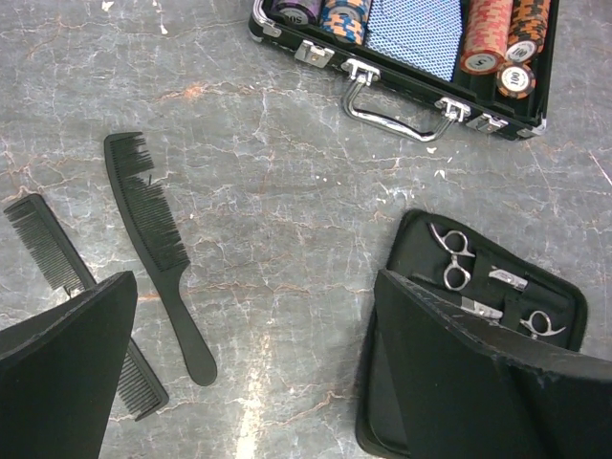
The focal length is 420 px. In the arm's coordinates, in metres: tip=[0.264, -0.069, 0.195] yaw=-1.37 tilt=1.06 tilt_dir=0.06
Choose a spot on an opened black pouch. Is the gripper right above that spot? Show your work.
Opened black pouch: at (423, 239)
Going straight down, the gripper lands at: (197, 292)
Gap right in the image ≈ 0.201 m
Gap up in the image ≈ 0.048 m
Image right, in the arm's axes = (cos(yaw), sin(yaw)) = (cos(-1.37), sin(-1.37)) = (0.199, -0.980)
Image up, in the arm's axes = (-sin(yaw), cos(yaw)) = (0.980, 0.199)
Move = gap right × image right + gap up × image up = 0.201 × (0.199, -0.980) + 0.048 × (0.980, 0.199) = (0.087, -0.187) m
Goal = tip + move = (0.264, -0.069) + (0.087, -0.187) = (0.351, -0.256) m
Length of the move = √(0.087² + (-0.187)²) = 0.206 m
Lined up (within 0.02 m)? 0.206 ≥ 0.02, so no
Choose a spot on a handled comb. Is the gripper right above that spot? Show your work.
Handled comb: at (157, 244)
Going straight down, the gripper lands at: (197, 292)
Gap right in the image ≈ -0.032 m
Gap up in the image ≈ 0.036 m
Image right, in the arm's axes = (cos(yaw), sin(yaw)) = (cos(-1.37), sin(-1.37)) = (0.199, -0.980)
Image up, in the arm's axes = (-sin(yaw), cos(yaw)) = (0.980, 0.199)
Move = gap right × image right + gap up × image up = -0.032 × (0.199, -0.980) + 0.036 × (0.980, 0.199) = (0.029, 0.039) m
Goal = tip + move = (0.264, -0.069) + (0.029, 0.039) = (0.293, -0.030) m
Length of the move = √(0.029² + 0.039²) = 0.049 m
Lined up (within 0.02 m)? 0.049 ≥ 0.02, so no
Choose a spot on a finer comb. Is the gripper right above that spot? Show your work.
Finer comb: at (52, 247)
Going straight down, the gripper lands at: (197, 292)
Gap right in the image ≈ -0.107 m
Gap up in the image ≈ 0.032 m
Image right, in the arm's axes = (cos(yaw), sin(yaw)) = (cos(-1.37), sin(-1.37)) = (0.199, -0.980)
Image up, in the arm's axes = (-sin(yaw), cos(yaw)) = (0.980, 0.199)
Move = gap right × image right + gap up × image up = -0.107 × (0.199, -0.980) + 0.032 × (0.980, 0.199) = (0.010, 0.111) m
Goal = tip + move = (0.264, -0.069) + (0.010, 0.111) = (0.274, 0.042) m
Length of the move = √(0.010² + 0.111²) = 0.111 m
Lined up (within 0.02 m)? 0.111 ≥ 0.02, so no
